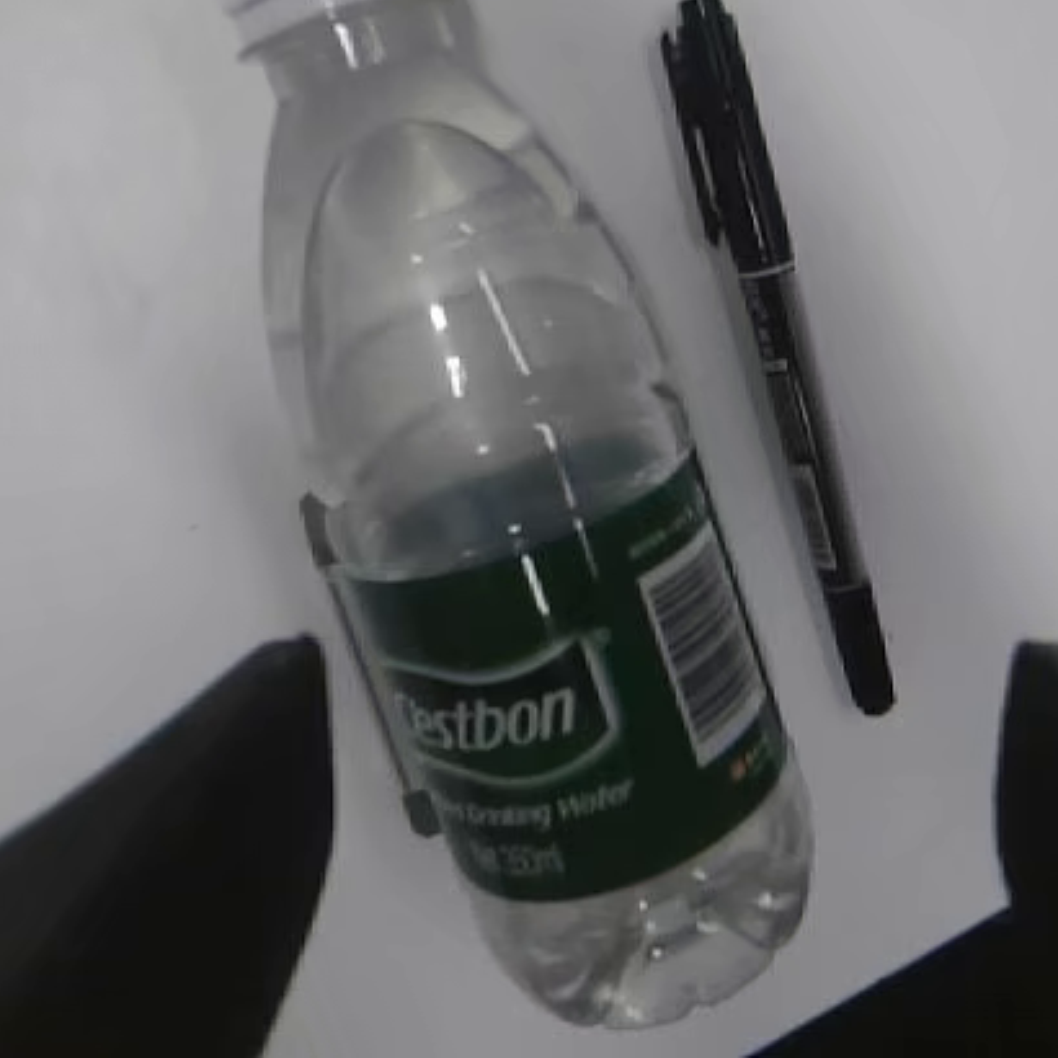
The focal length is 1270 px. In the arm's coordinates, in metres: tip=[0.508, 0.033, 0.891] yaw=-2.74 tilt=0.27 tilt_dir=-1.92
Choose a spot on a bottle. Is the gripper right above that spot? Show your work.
Bottle: pixel (489, 419)
Going straight down, the gripper lands at: (578, 573)
Error right in the image ≈ -0.013 m
Error up in the image ≈ 0.022 m
Image right, in the arm's axes = (cos(yaw), sin(yaw)) = (cos(-2.74), sin(-2.74)) = (-0.920, -0.391)
Image up, in the arm's axes = (-sin(yaw), cos(yaw)) = (0.391, -0.920)
Move = error right × image right + error up × image up = -0.013 × (-0.920, -0.391) + 0.022 × (0.391, -0.920) = (0.021, -0.015) m
Target = tip + move = (0.508, 0.033) + (0.021, -0.015) = (0.529, 0.018) m
Length of the move = √(0.021² + (-0.015)²) = 0.026 m
Lined up (within 0.02 m)? 0.026 ≥ 0.02, so no
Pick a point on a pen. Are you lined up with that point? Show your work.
Pen: pixel (728, 166)
Going straight down, the gripper lands at: (578, 573)
Error right in the image ≈ 0.033 m
Error up in the image ≈ 0.057 m
Image right, in the arm's axes = (cos(yaw), sin(yaw)) = (cos(-2.74), sin(-2.74)) = (-0.920, -0.391)
Image up, in the arm's axes = (-sin(yaw), cos(yaw)) = (0.391, -0.920)
Move = error right × image right + error up × image up = 0.033 × (-0.920, -0.391) + 0.057 × (0.391, -0.920) = (-0.008, -0.065) m
Target = tip + move = (0.508, 0.033) + (-0.008, -0.065) = (0.500, -0.032) m
Length of the move = √((-0.008)² + (-0.065)²) = 0.065 m
Lined up (within 0.02 m)? 0.065 ≥ 0.02, so no
